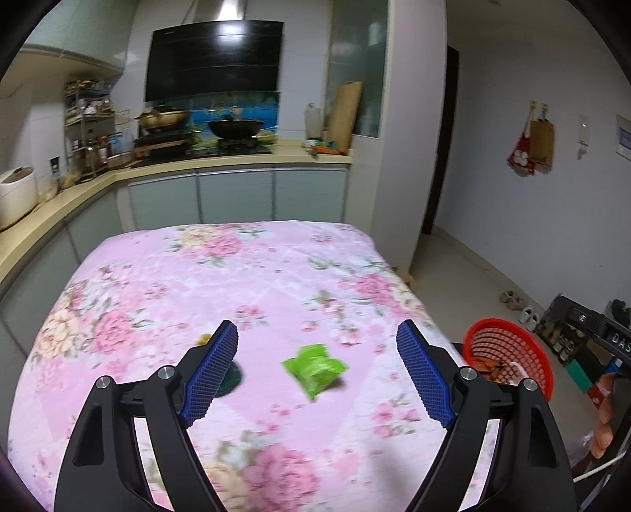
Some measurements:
What's the z-distance of the spot at pixel x=246, y=337 from the camera? Measure in cm. Digits only.
28.5
Which has the lower depth value, the spot at pixel x=358, y=306 or the spot at pixel x=279, y=448?
spot at pixel x=279, y=448
Tell me the distance between the camera and the spot at pixel x=258, y=86. Measure in cm. Digits only.
117.0
How far does the camera sit from the spot at pixel x=347, y=109? Measure in cm. Digits only.
105.5
Depth to the spot at pixel x=466, y=113, please. Measure in cm. Digits only.
162.7
The spot at pixel x=466, y=113 and the spot at pixel x=246, y=337: distance? Measure in cm. Digits only.
249.5
What's the distance to the spot at pixel x=507, y=198 from the camera position? Measure in cm. Digits only.
148.4
Quick check: how far is the spot at pixel x=279, y=448 from the spot at pixel x=347, y=109? Measure in cm. Digits only.
130.6
